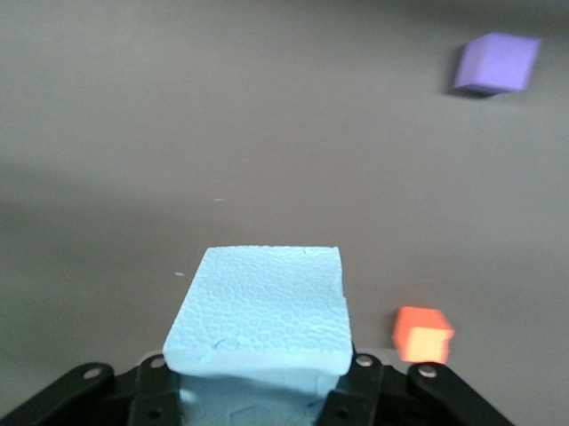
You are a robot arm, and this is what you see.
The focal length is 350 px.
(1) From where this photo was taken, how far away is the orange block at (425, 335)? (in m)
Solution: 0.525
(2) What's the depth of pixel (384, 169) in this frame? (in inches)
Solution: 20.6
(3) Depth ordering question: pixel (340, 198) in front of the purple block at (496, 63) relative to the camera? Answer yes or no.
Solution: No.
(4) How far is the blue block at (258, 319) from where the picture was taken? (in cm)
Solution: 11.0
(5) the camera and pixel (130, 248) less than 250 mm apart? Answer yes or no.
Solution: No.
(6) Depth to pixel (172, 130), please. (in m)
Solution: 0.521
